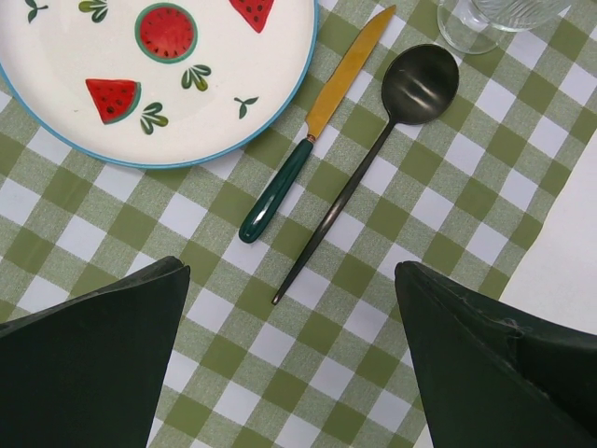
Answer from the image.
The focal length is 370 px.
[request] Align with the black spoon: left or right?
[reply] right
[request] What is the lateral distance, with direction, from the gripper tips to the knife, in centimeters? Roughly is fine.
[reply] right: 3 cm
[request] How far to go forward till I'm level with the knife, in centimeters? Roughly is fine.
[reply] 15 cm
